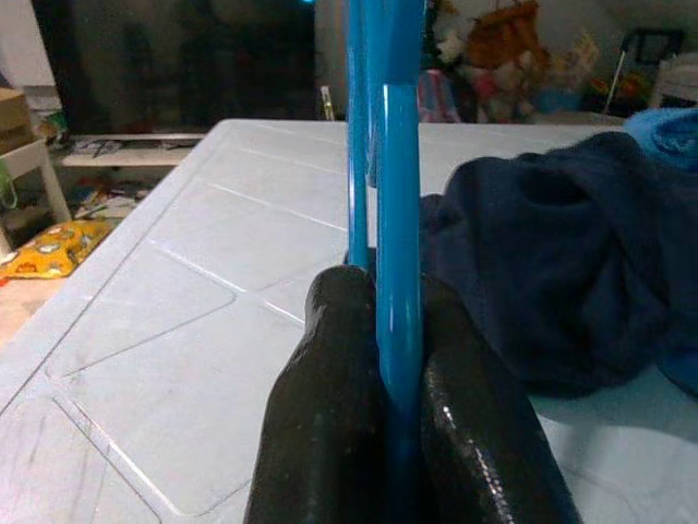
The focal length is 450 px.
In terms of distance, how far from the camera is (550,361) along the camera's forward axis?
0.653 ft

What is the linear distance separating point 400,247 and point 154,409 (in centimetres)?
18.7

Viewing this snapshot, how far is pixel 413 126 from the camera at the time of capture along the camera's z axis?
7.2 centimetres

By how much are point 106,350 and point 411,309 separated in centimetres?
23.2

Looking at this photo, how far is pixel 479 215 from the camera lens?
0.21 m

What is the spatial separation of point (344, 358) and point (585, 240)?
170 mm

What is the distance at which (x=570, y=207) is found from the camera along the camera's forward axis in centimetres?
19.8

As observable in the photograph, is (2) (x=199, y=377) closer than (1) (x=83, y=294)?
Yes

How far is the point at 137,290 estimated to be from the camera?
0.29 metres

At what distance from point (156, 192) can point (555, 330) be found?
404 millimetres

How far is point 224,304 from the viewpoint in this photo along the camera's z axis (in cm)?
28.2

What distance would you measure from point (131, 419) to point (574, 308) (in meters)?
0.20

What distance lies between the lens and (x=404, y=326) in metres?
0.06

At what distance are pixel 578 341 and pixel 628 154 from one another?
0.09 metres

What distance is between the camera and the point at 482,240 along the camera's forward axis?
0.662 ft

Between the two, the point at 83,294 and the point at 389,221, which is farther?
the point at 83,294

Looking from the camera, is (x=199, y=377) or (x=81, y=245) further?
(x=81, y=245)

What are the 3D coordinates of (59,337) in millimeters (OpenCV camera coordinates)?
(-167, 44, 251)

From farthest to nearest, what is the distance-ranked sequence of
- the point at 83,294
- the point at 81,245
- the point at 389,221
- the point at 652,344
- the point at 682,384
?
1. the point at 81,245
2. the point at 83,294
3. the point at 682,384
4. the point at 652,344
5. the point at 389,221

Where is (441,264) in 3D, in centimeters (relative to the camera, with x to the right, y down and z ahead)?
(4.3, 0.2, 21.4)

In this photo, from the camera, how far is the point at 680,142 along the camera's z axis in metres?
0.30

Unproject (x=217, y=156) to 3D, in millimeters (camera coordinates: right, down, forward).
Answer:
(-175, -133, 573)

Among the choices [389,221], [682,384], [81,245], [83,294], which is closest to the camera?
[389,221]
